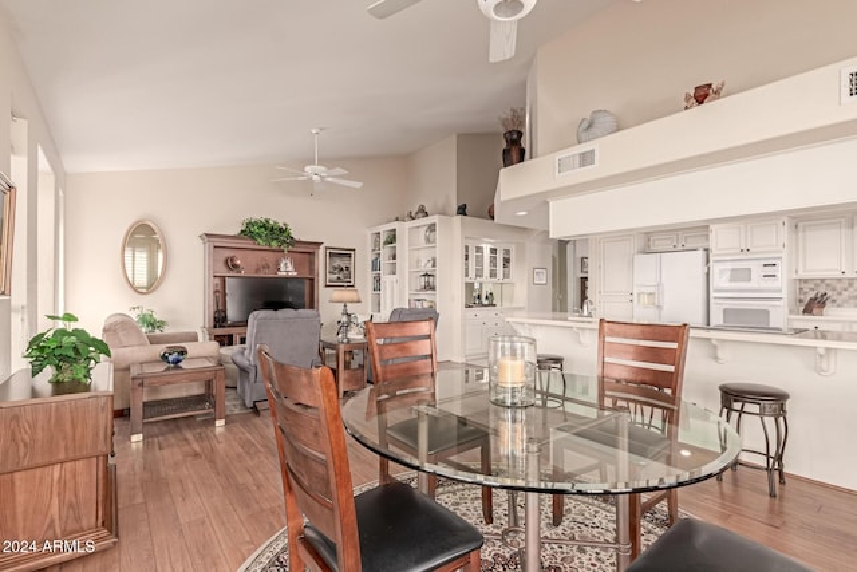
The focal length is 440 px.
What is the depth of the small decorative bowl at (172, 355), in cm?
389.4
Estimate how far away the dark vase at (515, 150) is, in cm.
449.2
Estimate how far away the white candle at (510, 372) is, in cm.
173.8
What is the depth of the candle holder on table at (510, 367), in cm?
177.6
